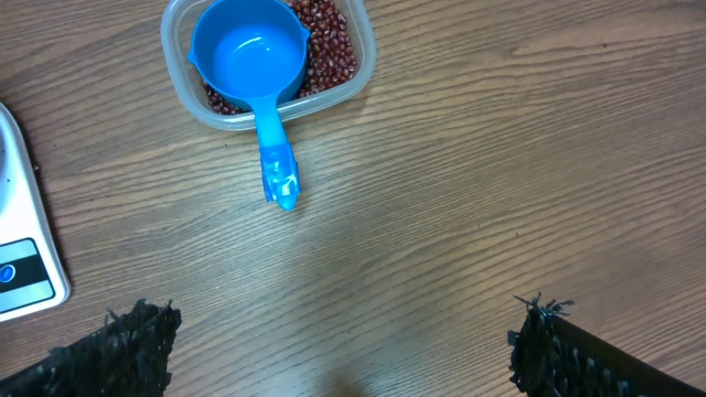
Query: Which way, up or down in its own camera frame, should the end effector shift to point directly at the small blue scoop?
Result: up
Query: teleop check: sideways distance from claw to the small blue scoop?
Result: left: 9.0 cm
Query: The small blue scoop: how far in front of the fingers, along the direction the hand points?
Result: roughly 27.8 cm
